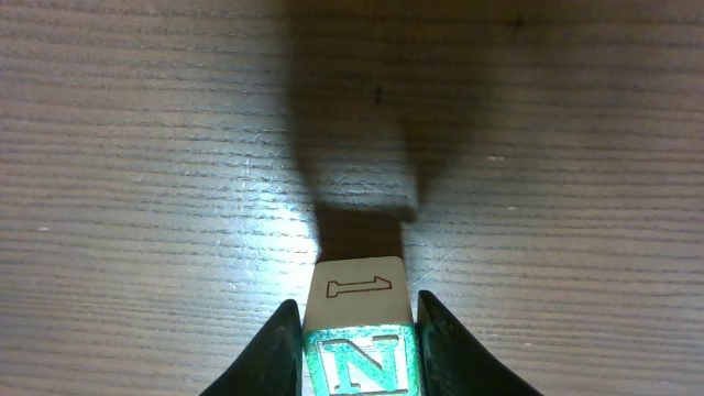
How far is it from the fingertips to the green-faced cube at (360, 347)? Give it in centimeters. 0.7
